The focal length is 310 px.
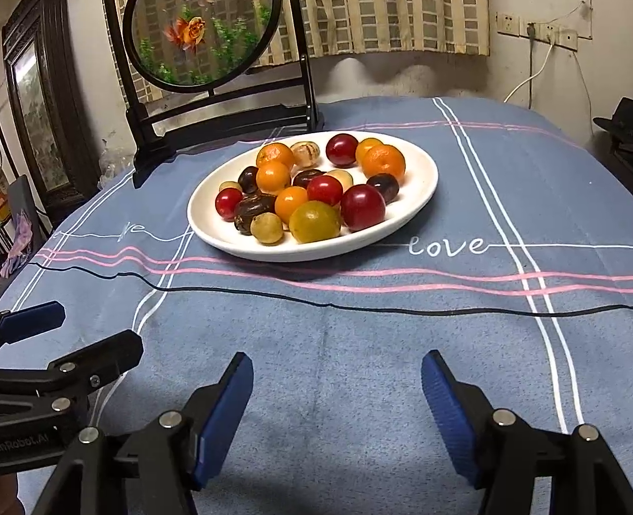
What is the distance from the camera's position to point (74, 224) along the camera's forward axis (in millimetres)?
423

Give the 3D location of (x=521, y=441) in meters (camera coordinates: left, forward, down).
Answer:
(-0.051, 0.055, 0.046)

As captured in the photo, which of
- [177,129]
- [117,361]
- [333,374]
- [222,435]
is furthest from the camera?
[177,129]

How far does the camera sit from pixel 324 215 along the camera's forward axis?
232 mm

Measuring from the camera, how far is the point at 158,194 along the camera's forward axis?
43.5 cm

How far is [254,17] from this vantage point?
0.378 metres

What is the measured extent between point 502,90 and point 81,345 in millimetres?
1277

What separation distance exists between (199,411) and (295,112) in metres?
0.492

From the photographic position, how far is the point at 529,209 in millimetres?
243

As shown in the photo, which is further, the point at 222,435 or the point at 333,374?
the point at 333,374

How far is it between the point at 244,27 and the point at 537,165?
471 millimetres

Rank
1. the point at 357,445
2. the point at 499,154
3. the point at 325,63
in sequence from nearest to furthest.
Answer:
the point at 357,445 → the point at 499,154 → the point at 325,63

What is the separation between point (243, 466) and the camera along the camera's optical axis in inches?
5.33

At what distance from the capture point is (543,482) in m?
0.092

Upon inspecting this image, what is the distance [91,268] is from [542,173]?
0.554 metres

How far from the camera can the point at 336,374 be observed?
17.2 centimetres

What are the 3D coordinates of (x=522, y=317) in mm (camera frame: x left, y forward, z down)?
(-132, 166, 37)

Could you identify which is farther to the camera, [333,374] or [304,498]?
[333,374]

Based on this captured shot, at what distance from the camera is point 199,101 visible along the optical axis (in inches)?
18.75

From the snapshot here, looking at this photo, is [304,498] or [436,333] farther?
[436,333]

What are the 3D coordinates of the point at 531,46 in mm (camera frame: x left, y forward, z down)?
(-728, 706, -766)

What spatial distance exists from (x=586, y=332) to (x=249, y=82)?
3.928 feet

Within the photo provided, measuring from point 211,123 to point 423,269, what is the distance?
46.9 centimetres
